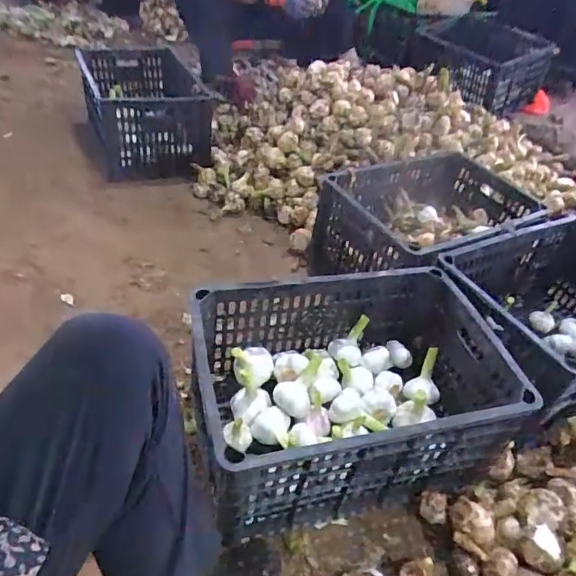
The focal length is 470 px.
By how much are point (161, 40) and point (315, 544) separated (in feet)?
6.703

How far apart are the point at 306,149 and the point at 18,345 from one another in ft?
2.828

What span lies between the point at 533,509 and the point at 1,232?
3.981ft

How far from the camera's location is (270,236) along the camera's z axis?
3.977 feet

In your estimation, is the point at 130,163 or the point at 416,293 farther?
the point at 130,163

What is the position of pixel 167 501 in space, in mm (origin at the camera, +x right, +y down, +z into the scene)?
(-111, 197, 437)

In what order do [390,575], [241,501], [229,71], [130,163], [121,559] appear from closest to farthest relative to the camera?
[121,559]
[241,501]
[390,575]
[130,163]
[229,71]

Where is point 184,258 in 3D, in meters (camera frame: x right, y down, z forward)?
(-0.257, -0.072, 1.179)

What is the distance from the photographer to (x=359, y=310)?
0.836m

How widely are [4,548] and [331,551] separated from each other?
50.0 centimetres

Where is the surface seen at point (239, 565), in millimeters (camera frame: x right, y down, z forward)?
(-63, 359, 615)

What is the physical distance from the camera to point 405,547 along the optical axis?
70.7 centimetres

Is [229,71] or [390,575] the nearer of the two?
[390,575]

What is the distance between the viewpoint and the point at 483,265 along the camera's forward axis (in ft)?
3.348

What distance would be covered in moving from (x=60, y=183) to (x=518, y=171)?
54.14 inches

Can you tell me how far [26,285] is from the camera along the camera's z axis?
3.200ft

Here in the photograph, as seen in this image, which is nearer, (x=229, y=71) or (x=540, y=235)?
(x=540, y=235)

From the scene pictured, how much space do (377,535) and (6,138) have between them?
147.7 cm

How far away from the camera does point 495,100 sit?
6.461 feet

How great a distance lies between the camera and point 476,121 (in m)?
1.559

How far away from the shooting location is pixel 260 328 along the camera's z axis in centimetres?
79.8

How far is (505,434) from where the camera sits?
67.7 cm

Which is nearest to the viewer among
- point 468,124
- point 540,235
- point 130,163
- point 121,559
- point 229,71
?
point 121,559
